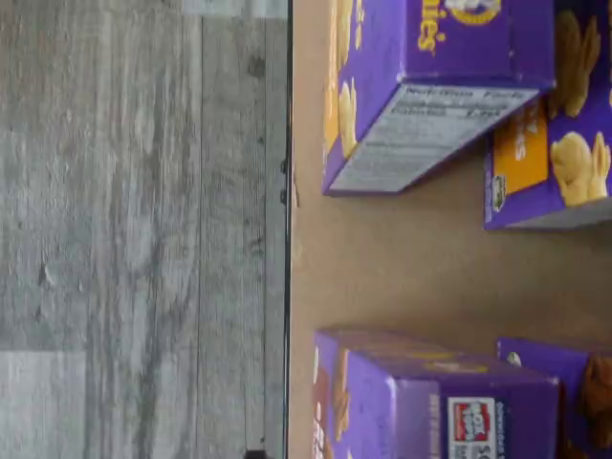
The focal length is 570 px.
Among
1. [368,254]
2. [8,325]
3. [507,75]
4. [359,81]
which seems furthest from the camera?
[8,325]

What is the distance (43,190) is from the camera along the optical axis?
0.41 meters

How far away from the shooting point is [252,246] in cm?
42.2

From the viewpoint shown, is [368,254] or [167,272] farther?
[167,272]

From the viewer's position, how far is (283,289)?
1.382ft

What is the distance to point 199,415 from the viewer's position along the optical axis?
40.7 cm

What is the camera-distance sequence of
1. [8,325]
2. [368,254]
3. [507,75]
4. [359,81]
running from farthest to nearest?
[8,325]
[368,254]
[359,81]
[507,75]

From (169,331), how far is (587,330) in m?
0.28

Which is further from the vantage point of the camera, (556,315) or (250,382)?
(250,382)

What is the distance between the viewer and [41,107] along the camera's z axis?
41.5cm

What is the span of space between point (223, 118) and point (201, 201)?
0.06 meters

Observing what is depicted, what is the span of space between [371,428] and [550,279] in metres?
0.23

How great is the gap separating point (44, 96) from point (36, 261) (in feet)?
0.39

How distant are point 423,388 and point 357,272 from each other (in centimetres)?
20.6

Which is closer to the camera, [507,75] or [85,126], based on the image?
[507,75]

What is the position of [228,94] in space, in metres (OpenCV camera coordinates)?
(-0.064, -0.108, 0.430)

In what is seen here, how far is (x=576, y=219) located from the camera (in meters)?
0.30

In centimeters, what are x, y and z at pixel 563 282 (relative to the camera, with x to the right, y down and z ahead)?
(15.7, 2.7, 36.6)

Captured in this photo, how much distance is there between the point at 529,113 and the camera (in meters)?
0.30

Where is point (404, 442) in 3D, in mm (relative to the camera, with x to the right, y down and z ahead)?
(23, 52, 149)

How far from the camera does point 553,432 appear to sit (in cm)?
15.6

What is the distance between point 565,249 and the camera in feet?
1.21

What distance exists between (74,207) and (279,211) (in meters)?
0.14
